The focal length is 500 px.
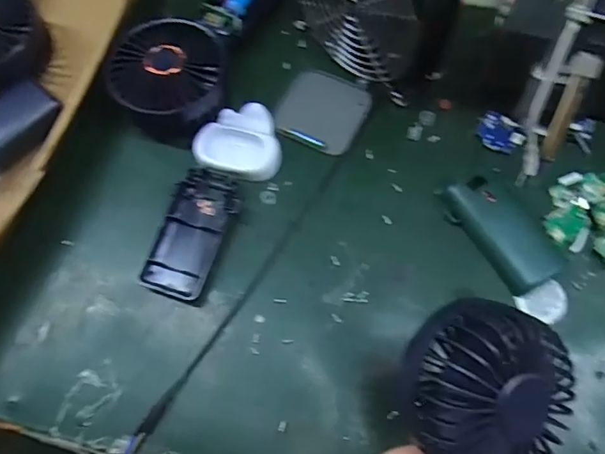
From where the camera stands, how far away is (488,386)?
0.757 feet

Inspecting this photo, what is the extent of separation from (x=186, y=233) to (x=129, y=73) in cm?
12.8

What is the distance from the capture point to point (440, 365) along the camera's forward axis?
0.789 feet

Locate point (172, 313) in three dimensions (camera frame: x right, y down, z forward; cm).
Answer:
(-9.0, 6.0, 34.1)

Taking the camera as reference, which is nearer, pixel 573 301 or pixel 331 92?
pixel 573 301

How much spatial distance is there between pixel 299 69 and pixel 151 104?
0.423ft

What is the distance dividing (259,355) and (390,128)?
19.7cm

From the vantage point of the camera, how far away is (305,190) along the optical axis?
0.37 meters

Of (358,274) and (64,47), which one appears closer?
(358,274)

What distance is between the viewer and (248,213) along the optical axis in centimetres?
36.7

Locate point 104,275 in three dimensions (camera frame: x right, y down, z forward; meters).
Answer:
(-0.142, 0.035, 0.354)

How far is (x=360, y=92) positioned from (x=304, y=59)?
2.27 inches

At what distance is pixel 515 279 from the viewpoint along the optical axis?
0.33m

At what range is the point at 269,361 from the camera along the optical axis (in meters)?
0.33

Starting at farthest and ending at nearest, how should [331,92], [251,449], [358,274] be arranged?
[331,92] > [358,274] > [251,449]

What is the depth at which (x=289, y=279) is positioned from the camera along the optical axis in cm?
34.8

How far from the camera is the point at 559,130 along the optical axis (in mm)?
254

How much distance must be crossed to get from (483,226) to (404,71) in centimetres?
13.0

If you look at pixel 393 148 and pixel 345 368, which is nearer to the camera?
pixel 345 368

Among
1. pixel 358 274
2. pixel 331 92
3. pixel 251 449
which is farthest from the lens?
pixel 331 92

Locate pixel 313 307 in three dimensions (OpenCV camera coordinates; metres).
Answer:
(0.008, 0.055, 0.339)

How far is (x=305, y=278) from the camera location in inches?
13.66

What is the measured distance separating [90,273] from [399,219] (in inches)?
8.84
